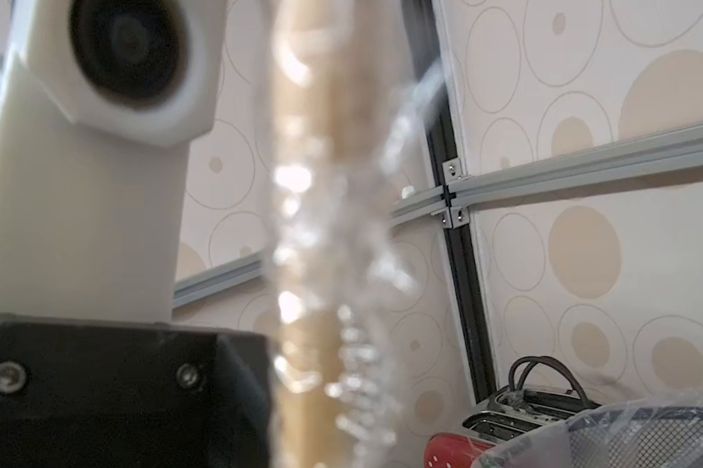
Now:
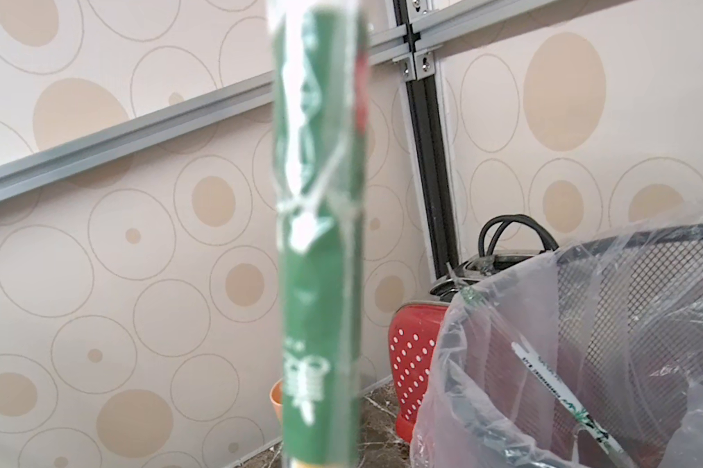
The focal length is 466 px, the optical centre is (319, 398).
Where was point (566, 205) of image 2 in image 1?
[593, 344]
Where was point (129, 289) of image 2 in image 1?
hidden
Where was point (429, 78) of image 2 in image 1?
[464, 226]
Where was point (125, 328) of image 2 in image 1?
hidden
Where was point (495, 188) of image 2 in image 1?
[527, 320]
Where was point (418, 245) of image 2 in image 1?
[456, 363]
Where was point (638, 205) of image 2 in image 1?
[660, 352]
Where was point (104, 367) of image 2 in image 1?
out of view
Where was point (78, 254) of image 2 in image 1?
hidden
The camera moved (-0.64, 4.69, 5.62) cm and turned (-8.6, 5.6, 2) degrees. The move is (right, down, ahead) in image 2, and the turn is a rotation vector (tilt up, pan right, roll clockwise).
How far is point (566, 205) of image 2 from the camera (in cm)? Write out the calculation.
In image 1: (593, 344)
Lens distortion: small, but non-square pixels can throw off triangulation
Depth ≈ 55.1 cm
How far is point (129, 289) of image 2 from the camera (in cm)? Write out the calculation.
In image 1: hidden, so can't triangulate
Depth ≈ 61.4 cm
